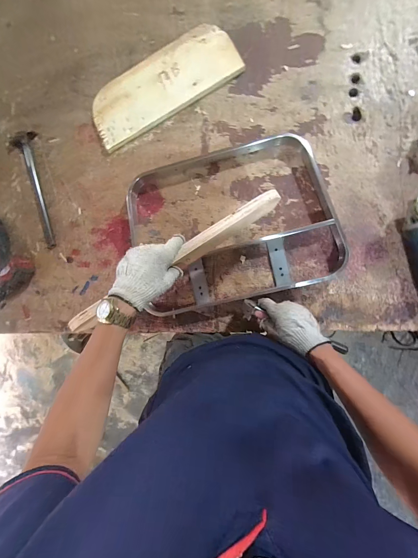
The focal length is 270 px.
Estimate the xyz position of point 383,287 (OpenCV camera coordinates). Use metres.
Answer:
(0.388, 0.018, 0.599)

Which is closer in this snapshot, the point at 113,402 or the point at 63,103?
the point at 63,103

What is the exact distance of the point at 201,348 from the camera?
50.3 centimetres

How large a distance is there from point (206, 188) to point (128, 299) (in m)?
0.360

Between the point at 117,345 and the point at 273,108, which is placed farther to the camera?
the point at 273,108

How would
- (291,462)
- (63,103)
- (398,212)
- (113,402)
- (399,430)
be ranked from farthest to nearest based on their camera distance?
(113,402) > (63,103) > (398,212) > (399,430) > (291,462)

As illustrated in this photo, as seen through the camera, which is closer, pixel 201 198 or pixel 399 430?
pixel 399 430

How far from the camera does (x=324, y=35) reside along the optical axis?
0.599 m

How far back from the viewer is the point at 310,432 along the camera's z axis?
32.1 cm

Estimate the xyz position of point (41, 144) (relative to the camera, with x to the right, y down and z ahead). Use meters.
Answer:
(-0.416, -0.335, 0.670)

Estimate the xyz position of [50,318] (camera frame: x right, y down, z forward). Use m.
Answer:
(-0.400, 0.099, 0.680)

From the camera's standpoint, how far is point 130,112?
0.641 m

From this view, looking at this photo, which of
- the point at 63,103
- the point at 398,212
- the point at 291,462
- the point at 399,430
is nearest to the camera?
the point at 291,462

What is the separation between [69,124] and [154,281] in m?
0.521

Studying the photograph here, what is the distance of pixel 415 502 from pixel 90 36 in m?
1.076

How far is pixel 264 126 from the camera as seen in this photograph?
0.623 m

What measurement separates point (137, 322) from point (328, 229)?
495 millimetres

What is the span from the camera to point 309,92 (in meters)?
0.611

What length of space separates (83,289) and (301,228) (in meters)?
0.544

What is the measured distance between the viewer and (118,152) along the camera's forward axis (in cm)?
65.5

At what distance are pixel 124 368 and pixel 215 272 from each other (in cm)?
99.2

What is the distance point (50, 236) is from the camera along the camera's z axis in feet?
2.211

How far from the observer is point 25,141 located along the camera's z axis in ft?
2.160
